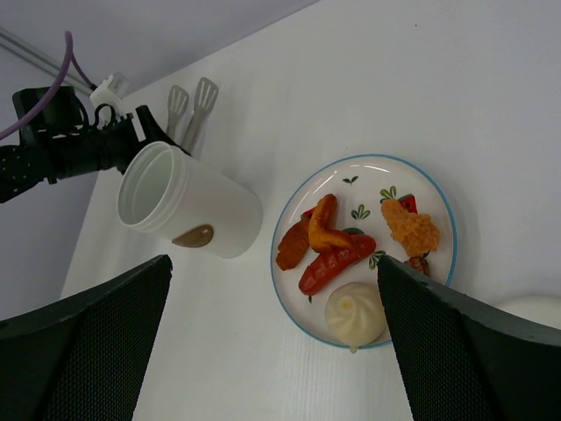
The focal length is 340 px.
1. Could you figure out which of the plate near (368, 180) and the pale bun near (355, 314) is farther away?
The plate
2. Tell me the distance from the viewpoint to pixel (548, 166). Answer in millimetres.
294 mm
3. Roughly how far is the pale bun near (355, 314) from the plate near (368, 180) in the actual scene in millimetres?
153 mm
